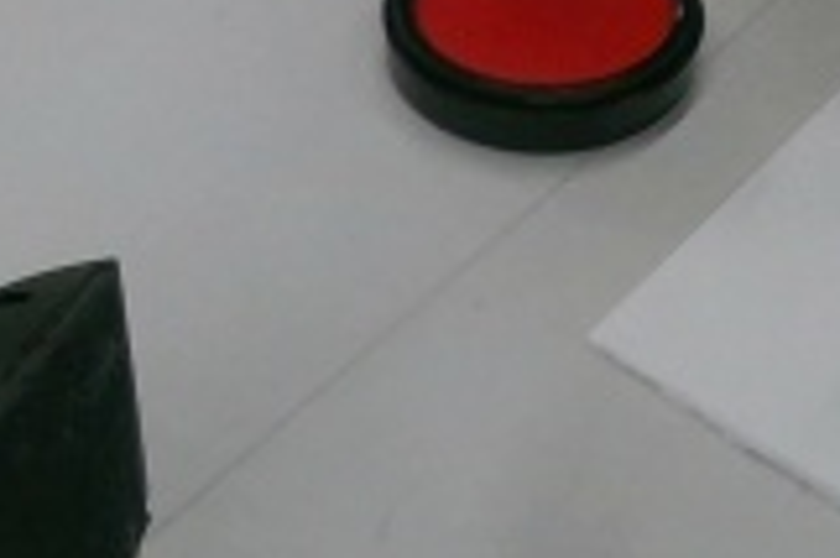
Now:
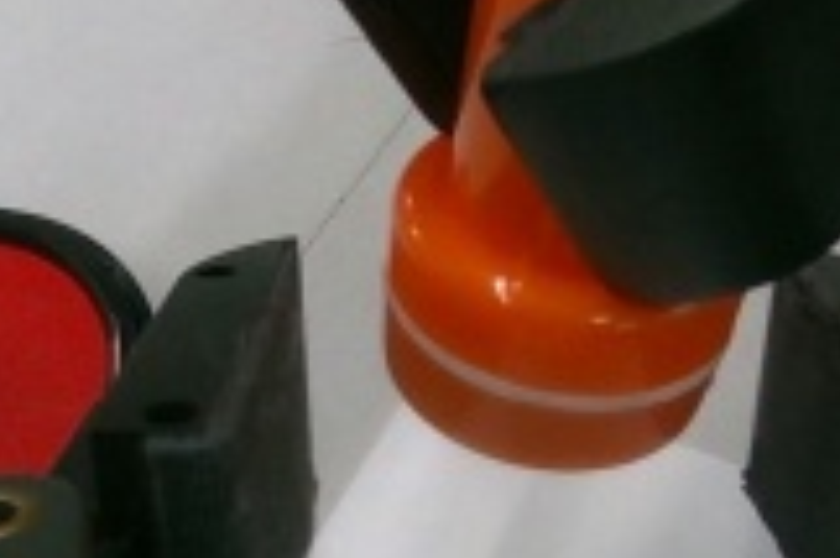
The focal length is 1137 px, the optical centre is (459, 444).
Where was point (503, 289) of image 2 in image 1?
out of view
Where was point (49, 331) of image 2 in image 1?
out of view
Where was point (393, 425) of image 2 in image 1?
out of view
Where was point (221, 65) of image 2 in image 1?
out of view
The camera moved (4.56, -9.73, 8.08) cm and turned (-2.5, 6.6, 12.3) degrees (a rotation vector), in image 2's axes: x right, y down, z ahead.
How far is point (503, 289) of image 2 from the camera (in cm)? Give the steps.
In image 1: out of view, so can't triangulate
Depth ≈ 8.3 cm
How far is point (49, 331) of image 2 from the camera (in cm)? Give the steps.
In image 1: out of view, so can't triangulate
Depth ≈ 16.3 cm
